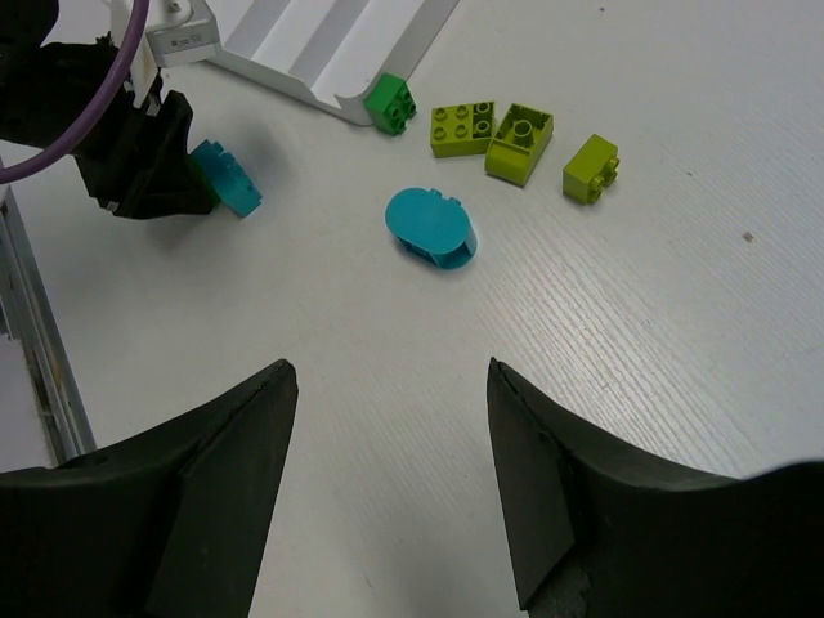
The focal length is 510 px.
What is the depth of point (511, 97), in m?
0.386
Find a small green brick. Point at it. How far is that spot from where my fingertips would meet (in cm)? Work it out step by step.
Where the fingertips would meet: pixel (391, 372), depth ≈ 14.9 cm
Small green brick: pixel (590, 173), depth ≈ 32.1 cm
Ahead = object depth - fingertip depth = 32.1 - 14.9 = 17.2 cm
Right of the fingertips ≈ 12.0 cm
Down from the fingertips ≈ -10.8 cm
Straight-line distance = sqrt(ahead^2 + right^2 + down^2) = sqrt(17.2^2 + 12.0^2 + (-10.8)^2) = 23.6 cm
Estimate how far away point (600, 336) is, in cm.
32.3
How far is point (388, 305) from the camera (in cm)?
37.1
